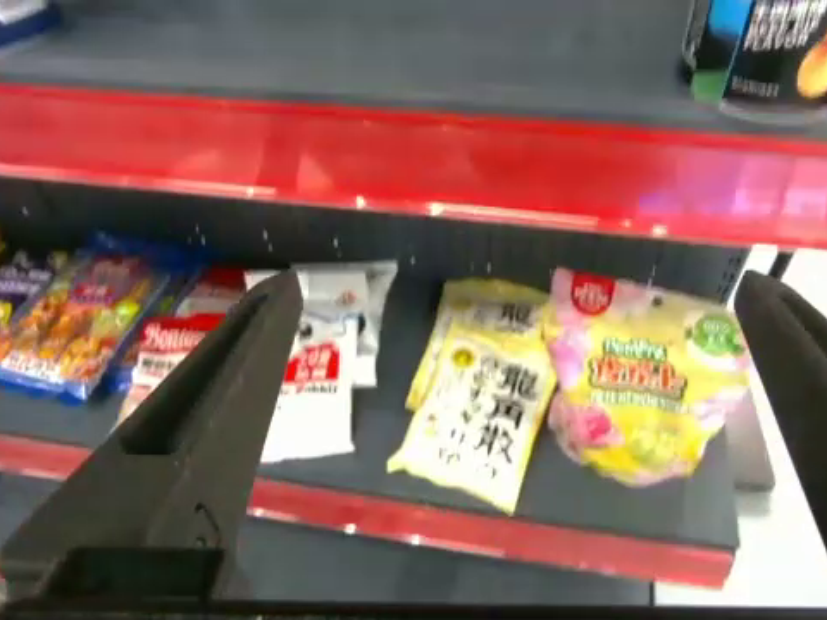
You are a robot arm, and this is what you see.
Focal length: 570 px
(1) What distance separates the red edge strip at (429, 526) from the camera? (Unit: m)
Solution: 0.569 meters.
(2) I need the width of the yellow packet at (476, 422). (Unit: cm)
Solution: 12.2 centimeters.
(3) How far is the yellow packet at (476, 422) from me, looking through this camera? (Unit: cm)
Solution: 58.3 centimeters.
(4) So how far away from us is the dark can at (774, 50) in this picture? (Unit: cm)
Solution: 18.7 centimeters.
